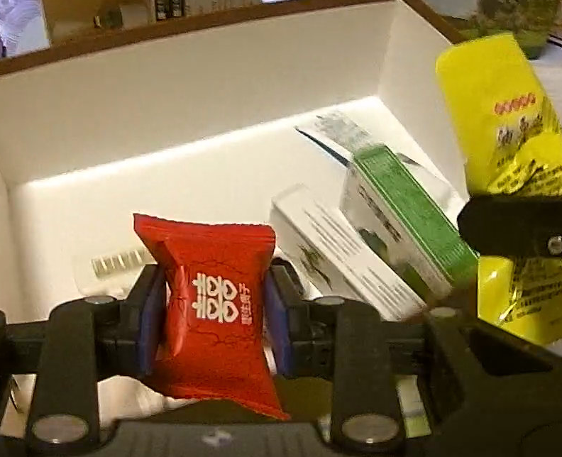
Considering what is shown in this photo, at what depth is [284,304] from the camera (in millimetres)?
116

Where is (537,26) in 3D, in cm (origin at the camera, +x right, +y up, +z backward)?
(29.5, 21.3, -51.6)

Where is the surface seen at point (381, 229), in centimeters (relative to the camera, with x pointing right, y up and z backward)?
(6.8, -0.2, -35.5)

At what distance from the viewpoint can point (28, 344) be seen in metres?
0.095

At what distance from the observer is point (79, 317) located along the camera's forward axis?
0.310 ft

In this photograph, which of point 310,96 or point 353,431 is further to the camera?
point 310,96

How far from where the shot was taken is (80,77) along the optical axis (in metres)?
0.332

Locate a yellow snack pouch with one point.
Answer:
(511, 153)

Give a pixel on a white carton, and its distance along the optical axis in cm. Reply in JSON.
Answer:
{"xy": [331, 245], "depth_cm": 33.3}

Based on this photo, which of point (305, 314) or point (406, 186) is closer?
point (305, 314)

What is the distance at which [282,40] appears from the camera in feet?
1.260

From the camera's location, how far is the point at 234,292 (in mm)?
133

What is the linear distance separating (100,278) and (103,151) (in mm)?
121

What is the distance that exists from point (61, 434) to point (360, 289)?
0.874 ft

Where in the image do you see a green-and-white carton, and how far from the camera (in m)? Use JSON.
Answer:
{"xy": [401, 210], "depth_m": 0.332}

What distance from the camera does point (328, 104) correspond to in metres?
0.465

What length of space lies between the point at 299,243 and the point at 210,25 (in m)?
0.161

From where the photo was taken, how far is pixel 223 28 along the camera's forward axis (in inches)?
13.90

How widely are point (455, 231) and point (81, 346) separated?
0.277 meters

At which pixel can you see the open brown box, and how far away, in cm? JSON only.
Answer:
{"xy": [160, 96], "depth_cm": 37.6}

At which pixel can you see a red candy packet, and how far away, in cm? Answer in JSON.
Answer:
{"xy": [213, 306], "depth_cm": 12.9}
